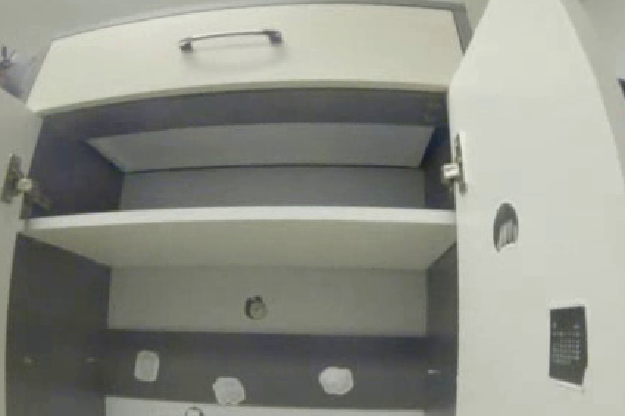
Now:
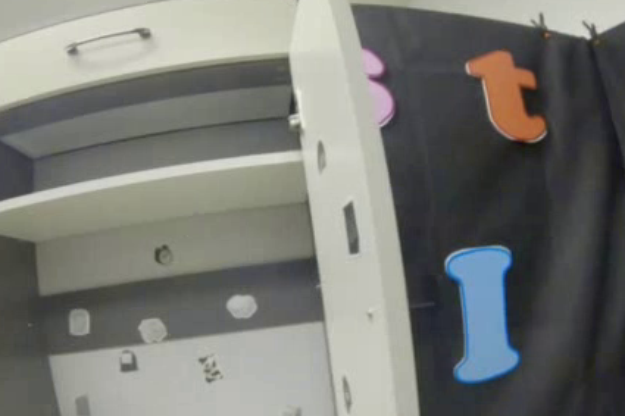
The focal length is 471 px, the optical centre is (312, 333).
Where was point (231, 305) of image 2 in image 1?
[324, 377]
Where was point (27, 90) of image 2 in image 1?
[127, 87]
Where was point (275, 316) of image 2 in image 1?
[372, 398]
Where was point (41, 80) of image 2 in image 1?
[146, 76]
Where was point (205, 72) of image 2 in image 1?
[344, 97]
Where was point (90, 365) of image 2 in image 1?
[150, 415]
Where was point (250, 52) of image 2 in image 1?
[396, 78]
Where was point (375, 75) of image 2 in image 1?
hidden
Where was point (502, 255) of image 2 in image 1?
hidden
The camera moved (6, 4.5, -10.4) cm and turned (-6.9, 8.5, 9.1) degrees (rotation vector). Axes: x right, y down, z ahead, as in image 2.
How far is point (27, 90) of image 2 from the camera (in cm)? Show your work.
In image 1: (127, 87)
Lens distortion: too large to triangulate
Depth ≈ 45.8 cm
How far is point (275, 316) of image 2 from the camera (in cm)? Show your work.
In image 1: (372, 398)
Lens distortion: too large to triangulate
Depth ≈ 82.2 cm
